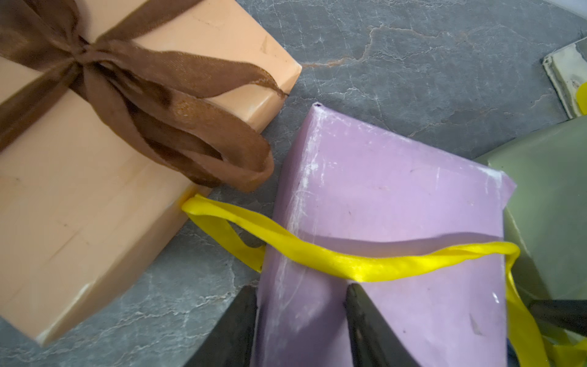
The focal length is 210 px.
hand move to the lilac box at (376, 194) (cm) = 4.0 right; 3.6 up; 2.7 forward
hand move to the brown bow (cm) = 7.0 left; 8.0 up; 4.2 forward
